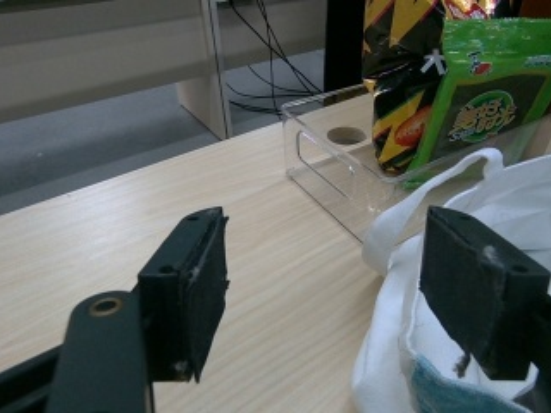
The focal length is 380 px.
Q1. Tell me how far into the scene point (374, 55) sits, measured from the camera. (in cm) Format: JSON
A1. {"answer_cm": 35.5}

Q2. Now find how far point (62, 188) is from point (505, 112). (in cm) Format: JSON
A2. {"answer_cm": 161.1}

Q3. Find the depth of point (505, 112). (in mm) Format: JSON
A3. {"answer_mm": 312}

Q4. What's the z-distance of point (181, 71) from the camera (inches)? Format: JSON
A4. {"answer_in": 59.5}

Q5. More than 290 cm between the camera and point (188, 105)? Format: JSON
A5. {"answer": false}

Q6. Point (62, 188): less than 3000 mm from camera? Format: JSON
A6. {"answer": true}

